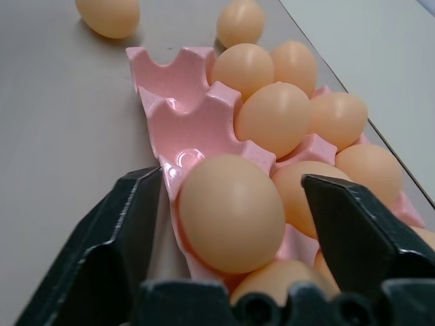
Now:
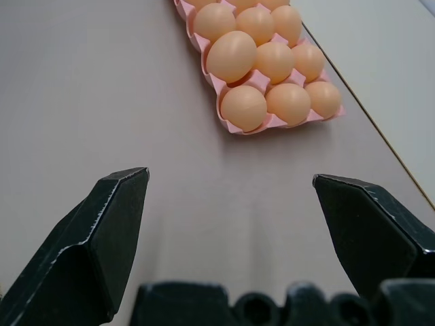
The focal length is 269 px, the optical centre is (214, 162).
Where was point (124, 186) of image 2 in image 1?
on the gripper
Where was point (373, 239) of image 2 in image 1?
on the gripper
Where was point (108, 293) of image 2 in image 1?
on the gripper
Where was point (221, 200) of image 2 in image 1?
out of view
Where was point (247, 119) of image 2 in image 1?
out of view
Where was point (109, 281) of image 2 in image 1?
on the gripper
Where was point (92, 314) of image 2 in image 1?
on the gripper
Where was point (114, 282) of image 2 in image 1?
on the gripper
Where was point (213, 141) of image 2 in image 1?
out of view
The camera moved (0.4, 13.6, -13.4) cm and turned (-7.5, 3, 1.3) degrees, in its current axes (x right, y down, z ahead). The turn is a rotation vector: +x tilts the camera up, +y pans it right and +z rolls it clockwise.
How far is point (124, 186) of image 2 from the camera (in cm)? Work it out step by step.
In image 1: it moves with the camera, so can't triangulate
Depth by eye: about 7.6 cm
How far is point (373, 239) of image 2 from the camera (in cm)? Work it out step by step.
In image 1: it moves with the camera, so can't triangulate
Depth by eye: about 7.0 cm
